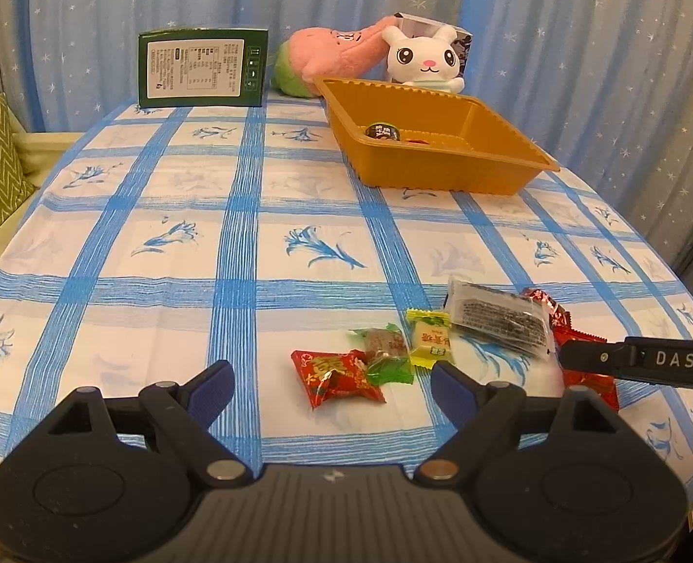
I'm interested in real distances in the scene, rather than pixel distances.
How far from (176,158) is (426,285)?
295mm

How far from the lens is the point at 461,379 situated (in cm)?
11.0

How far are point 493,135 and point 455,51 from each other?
0.220 meters

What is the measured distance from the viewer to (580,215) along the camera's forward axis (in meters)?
0.443

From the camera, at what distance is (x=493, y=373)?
21.8 cm

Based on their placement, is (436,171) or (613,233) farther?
(613,233)

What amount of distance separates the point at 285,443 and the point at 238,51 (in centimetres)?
52.2

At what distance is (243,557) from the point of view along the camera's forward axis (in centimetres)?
3.9

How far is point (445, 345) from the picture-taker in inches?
8.50

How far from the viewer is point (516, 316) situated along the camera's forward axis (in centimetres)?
23.1

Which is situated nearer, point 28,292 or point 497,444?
point 497,444

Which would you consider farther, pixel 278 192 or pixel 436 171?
pixel 436 171

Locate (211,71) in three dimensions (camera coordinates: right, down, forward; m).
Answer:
(-0.201, -0.318, 0.456)

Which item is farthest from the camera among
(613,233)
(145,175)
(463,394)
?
(613,233)

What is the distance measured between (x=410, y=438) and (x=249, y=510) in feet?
0.474

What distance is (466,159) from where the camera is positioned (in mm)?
348

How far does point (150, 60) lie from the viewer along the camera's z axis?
0.416 metres

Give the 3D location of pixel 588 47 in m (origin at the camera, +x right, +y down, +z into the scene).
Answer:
(0.627, -0.590, 0.625)

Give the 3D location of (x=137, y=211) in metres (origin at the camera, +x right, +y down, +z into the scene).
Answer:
(-0.182, -0.061, 0.275)

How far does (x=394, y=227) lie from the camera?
0.323 metres

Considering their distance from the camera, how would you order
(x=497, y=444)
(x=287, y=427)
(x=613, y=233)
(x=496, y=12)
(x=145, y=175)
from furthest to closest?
(x=496, y=12)
(x=613, y=233)
(x=145, y=175)
(x=287, y=427)
(x=497, y=444)

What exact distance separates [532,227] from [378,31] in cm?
43.9

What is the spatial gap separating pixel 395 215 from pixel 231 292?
0.177 m
